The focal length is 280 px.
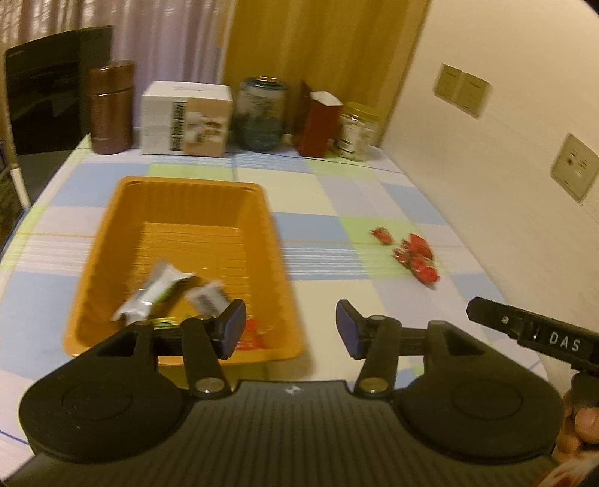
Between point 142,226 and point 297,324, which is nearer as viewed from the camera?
point 297,324

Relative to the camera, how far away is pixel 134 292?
287 mm

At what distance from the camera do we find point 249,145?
2.018 feet

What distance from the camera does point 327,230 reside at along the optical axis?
0.466 m

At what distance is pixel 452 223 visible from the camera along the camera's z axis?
22.67 inches

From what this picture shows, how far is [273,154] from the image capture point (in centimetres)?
63.7

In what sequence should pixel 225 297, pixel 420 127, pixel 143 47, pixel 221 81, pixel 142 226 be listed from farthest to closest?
pixel 143 47
pixel 420 127
pixel 221 81
pixel 142 226
pixel 225 297

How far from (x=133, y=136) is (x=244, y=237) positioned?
0.394 meters

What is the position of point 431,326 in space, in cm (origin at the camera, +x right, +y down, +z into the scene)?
(5.1, 3.2, 8.8)

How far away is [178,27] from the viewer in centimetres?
102.8

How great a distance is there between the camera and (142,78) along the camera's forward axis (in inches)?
46.40

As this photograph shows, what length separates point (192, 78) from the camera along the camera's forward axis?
125.5cm

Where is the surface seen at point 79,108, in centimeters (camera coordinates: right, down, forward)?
(-61.4, -37.2, 57.0)

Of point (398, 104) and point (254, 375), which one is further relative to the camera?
point (398, 104)

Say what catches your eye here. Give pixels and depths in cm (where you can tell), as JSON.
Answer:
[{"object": "orange tray", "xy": [175, 209], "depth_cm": 38.6}, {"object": "brown canister", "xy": [111, 108], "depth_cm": 44.3}, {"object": "white box", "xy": [186, 119], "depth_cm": 50.0}, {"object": "clear jar", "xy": [356, 131]}, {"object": "dark glass jar", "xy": [262, 114]}, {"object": "wall", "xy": [506, 168], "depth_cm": 42.4}]

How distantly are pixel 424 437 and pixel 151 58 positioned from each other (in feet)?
5.447

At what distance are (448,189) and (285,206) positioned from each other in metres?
0.403

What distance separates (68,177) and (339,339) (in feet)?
1.829
